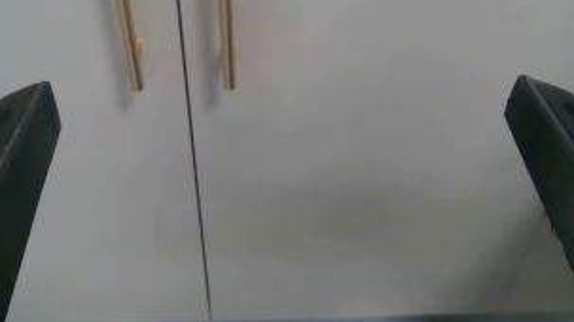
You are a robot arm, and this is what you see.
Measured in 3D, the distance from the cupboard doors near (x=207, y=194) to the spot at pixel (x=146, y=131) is 10.6 cm.
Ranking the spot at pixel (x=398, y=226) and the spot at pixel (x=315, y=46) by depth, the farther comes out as the spot at pixel (x=398, y=226).
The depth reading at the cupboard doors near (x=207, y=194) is 64.1 cm.
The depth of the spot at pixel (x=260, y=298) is 80.2 cm.
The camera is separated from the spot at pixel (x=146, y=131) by 56.9 cm.
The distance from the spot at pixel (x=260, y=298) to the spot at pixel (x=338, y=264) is 11.4 cm.
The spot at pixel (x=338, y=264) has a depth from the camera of 76.6 cm.
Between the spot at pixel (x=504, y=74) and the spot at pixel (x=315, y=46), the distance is 18.0 cm.
